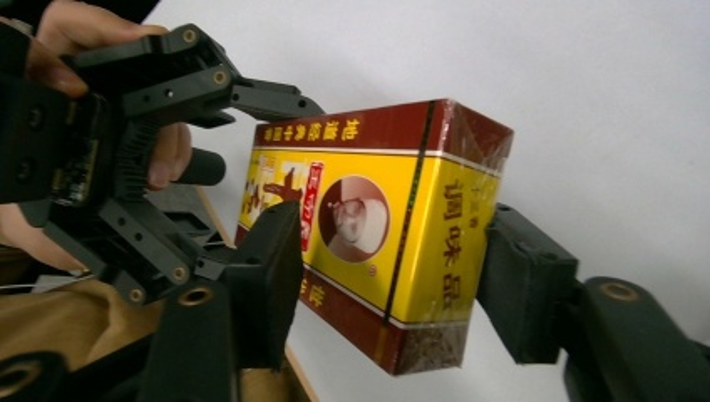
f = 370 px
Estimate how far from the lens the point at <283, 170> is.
137 millimeters
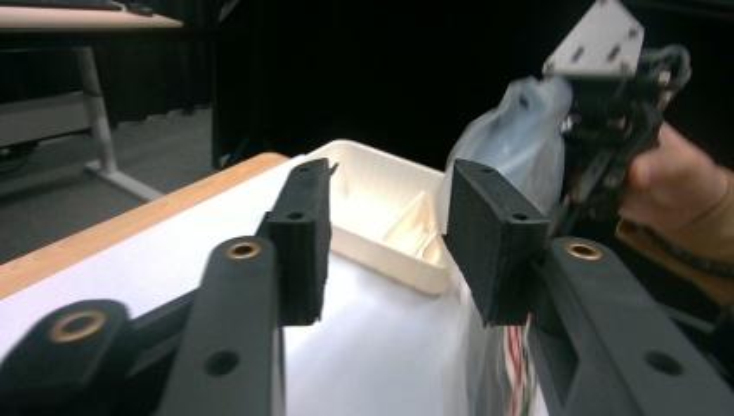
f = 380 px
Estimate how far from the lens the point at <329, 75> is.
1207 millimeters
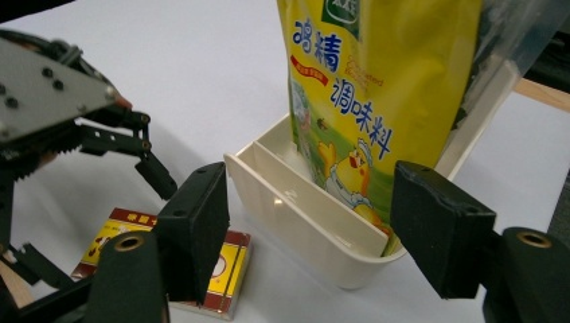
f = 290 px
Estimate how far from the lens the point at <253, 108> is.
357 millimeters
